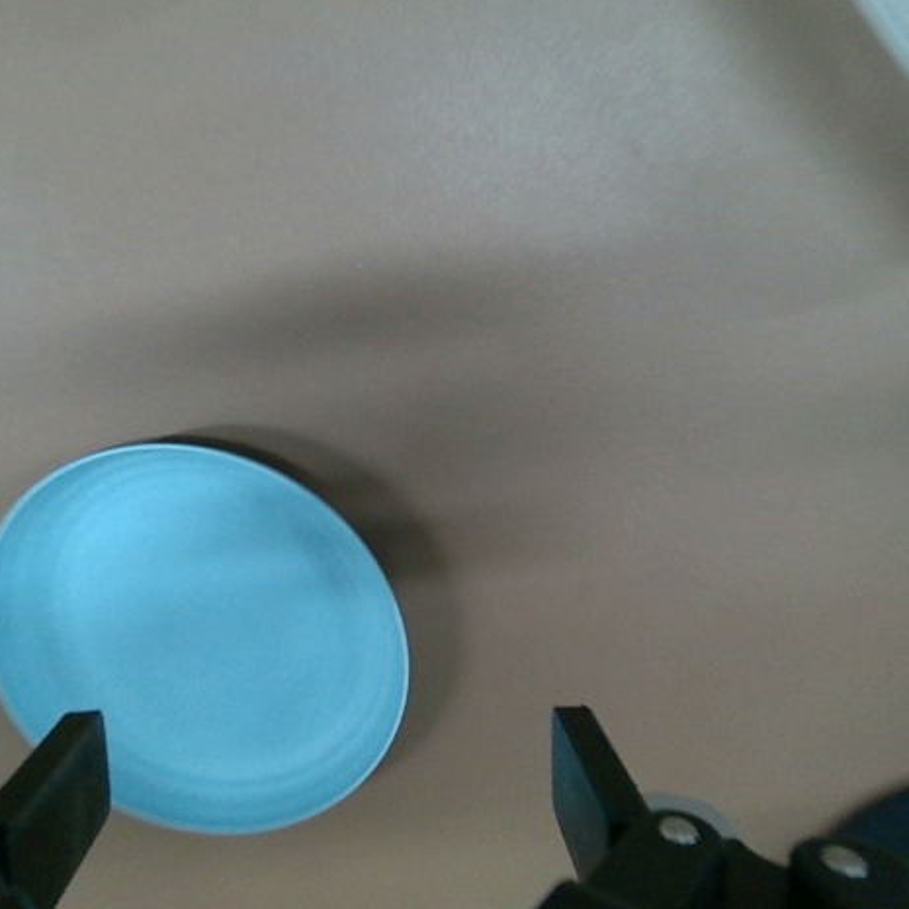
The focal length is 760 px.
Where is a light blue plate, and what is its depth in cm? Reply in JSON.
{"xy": [171, 587], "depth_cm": 35.5}
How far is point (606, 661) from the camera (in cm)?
34.0
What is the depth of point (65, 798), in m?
0.130
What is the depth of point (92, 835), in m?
0.140
